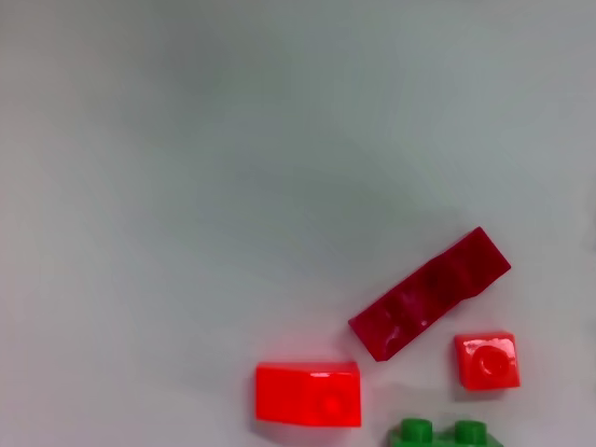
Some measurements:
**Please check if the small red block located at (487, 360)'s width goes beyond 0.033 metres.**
no

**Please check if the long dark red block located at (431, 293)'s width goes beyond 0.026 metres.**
no

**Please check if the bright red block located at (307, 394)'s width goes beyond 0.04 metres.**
no

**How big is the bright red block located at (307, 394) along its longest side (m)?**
0.033 metres

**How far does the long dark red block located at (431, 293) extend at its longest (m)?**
0.050 metres

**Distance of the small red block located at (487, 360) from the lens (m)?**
0.198 metres

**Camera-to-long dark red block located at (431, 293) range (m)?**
0.201 metres

